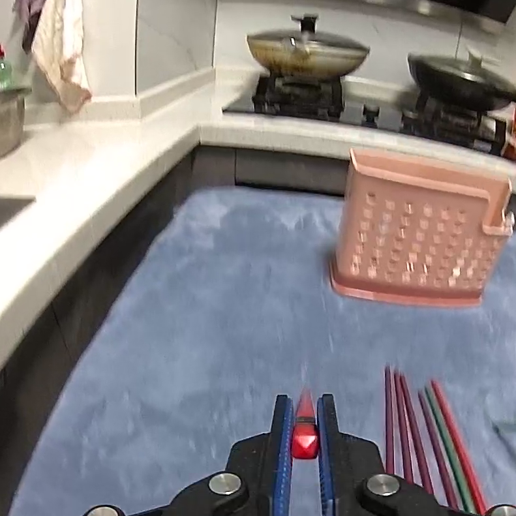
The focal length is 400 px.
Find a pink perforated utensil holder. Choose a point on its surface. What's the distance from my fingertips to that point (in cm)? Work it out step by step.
Where the fingertips would meet: at (303, 405), depth ≈ 13.1 cm
Pink perforated utensil holder: at (424, 229), depth ≈ 38.6 cm
Forward = object depth - fingertip depth = 38.6 - 13.1 = 25.5 cm
Right of the fingertips ≈ 12.1 cm
Down from the fingertips ≈ -10.6 cm
Distance = sqrt(forward^2 + right^2 + down^2) = sqrt(25.5^2 + 12.1^2 + (-10.6)^2) = 30.1 cm
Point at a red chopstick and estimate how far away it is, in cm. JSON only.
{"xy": [442, 400], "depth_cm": 33.9}
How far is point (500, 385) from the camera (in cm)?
36.2
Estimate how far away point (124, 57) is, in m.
0.649
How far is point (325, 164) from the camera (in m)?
0.785
